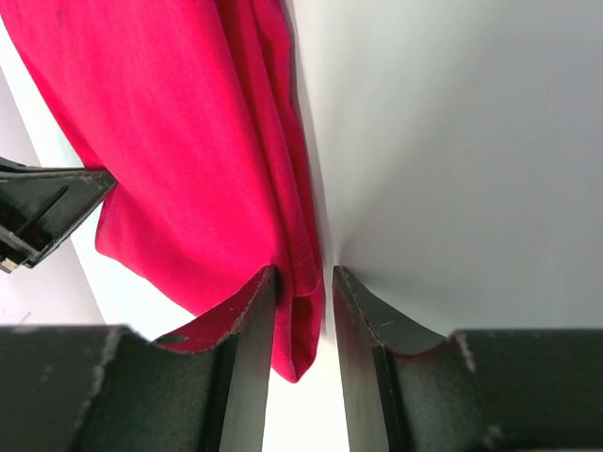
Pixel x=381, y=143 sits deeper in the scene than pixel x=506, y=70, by 3.4 cm.
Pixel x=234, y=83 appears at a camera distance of 15.2 cm.
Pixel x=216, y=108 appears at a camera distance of 16.1 cm.
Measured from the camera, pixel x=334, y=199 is 14.8 cm away.
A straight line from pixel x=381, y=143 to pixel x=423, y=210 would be 2.7 cm long.
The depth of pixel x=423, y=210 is 12.1 cm.
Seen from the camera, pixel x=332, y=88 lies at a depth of 12.9 cm.
